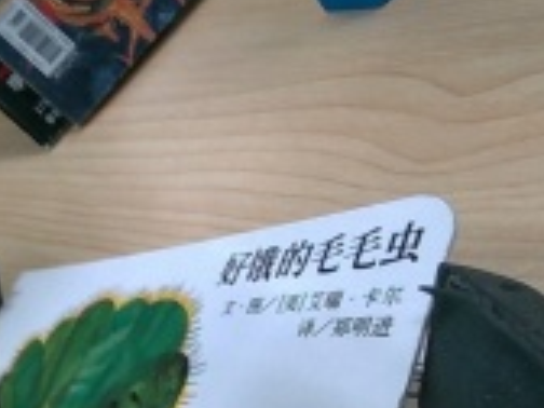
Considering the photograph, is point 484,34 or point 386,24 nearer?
point 484,34

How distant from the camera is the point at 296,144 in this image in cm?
23.9

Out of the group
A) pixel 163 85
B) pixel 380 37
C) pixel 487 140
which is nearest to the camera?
pixel 487 140

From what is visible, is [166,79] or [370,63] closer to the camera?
[370,63]

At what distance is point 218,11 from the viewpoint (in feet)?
1.083

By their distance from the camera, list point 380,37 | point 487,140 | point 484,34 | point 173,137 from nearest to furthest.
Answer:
point 487,140 < point 484,34 < point 380,37 < point 173,137

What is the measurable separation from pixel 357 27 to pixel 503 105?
75mm

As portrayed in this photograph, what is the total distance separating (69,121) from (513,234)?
0.217m

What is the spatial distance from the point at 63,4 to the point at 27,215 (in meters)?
0.099

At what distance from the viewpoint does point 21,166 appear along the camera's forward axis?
339 mm

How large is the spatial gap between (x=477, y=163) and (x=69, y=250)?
0.501 ft

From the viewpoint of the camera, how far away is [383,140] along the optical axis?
22.0 centimetres

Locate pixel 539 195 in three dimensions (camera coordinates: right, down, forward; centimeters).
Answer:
(6.2, -0.1, 18.2)

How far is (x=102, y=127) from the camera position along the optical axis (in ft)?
1.047

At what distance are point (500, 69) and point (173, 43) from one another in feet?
0.541

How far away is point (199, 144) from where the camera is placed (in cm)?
26.9

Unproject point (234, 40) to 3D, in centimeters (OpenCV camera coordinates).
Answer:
(-1.7, -6.8, 30.5)

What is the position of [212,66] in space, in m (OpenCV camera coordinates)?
(-0.026, -0.057, 0.301)

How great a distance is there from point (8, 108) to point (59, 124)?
2.6 centimetres

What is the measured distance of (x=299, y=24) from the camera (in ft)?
0.937

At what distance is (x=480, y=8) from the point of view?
0.773 feet

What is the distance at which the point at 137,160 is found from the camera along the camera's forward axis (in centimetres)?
28.5

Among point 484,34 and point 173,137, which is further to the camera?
point 173,137
